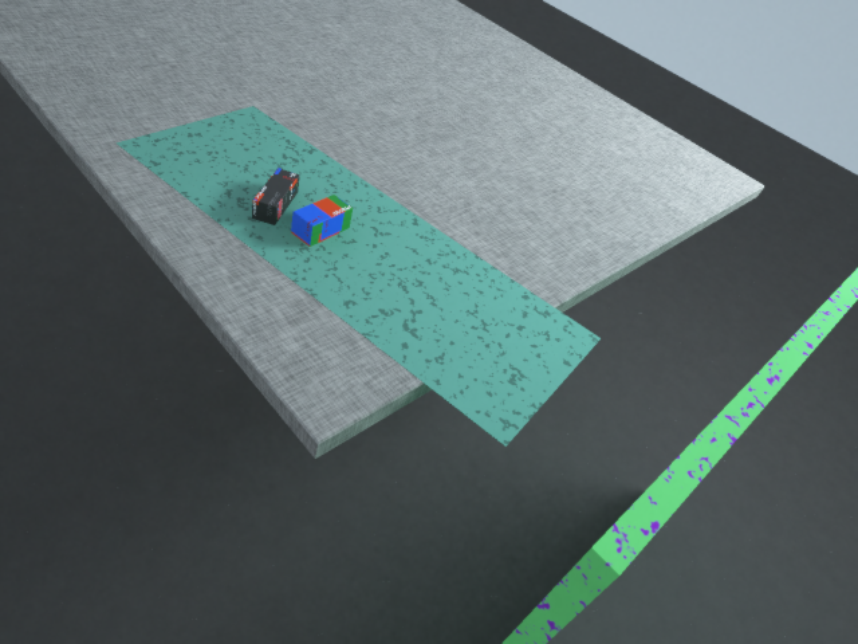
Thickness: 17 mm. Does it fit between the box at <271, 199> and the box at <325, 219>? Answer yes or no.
Yes.

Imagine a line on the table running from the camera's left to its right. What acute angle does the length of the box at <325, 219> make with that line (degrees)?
51

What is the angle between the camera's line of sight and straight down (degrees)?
47

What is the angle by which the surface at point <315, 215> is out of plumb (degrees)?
89

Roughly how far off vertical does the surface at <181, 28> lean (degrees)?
90

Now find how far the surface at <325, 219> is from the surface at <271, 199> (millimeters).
77

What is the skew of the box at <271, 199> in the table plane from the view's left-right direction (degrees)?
79

